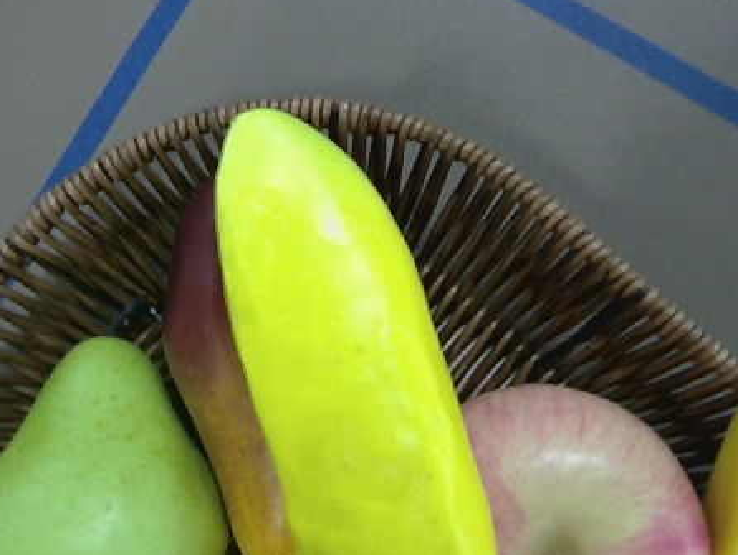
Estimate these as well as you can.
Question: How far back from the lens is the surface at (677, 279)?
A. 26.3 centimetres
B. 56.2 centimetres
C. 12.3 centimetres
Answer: A

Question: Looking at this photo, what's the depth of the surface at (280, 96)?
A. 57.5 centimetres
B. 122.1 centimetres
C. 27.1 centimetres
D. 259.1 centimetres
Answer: C

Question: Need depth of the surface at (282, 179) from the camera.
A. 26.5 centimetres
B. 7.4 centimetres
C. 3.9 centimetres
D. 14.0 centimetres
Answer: D

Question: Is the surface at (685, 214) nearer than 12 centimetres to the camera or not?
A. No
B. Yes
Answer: A

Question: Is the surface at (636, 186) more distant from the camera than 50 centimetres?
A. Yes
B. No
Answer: B

